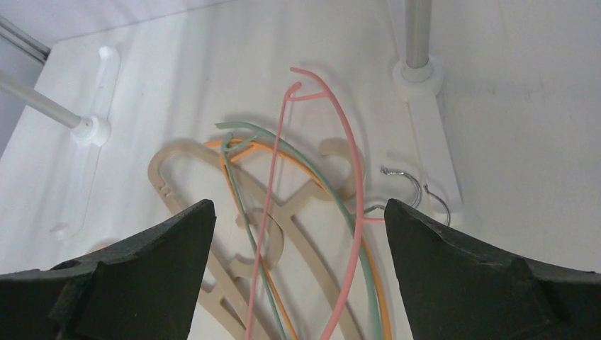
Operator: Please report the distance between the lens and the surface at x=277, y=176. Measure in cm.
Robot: 39.5
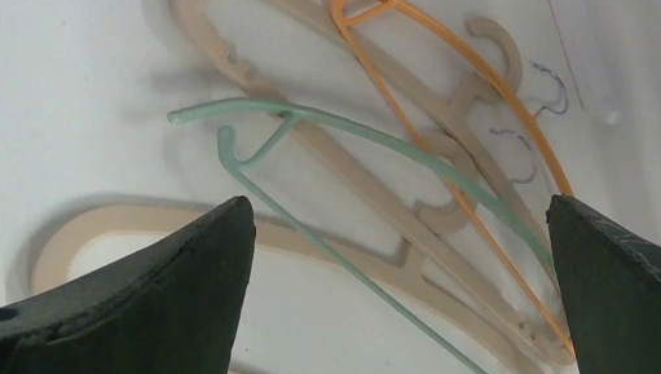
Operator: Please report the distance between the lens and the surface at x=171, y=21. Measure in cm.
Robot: 35.9
